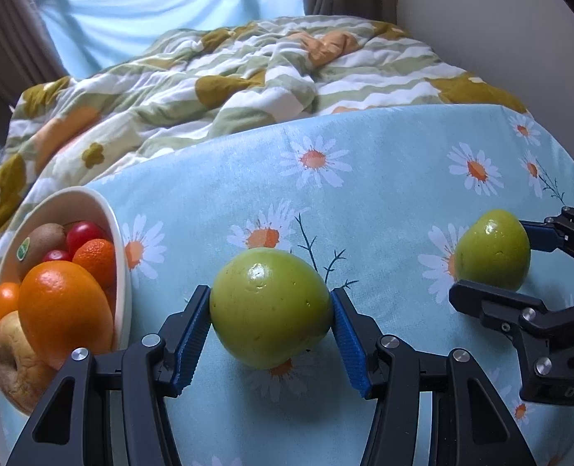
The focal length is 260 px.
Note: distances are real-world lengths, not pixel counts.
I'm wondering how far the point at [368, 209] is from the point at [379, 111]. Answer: I get 0.116m.
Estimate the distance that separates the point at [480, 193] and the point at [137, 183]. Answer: 0.292m
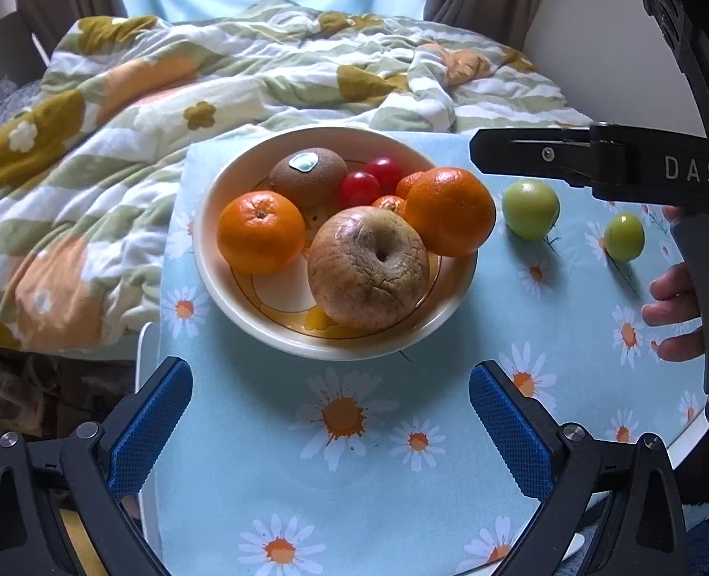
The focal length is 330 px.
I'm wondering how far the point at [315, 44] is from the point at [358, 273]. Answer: I get 0.952m.
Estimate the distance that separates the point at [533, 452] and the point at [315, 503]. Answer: 0.151m
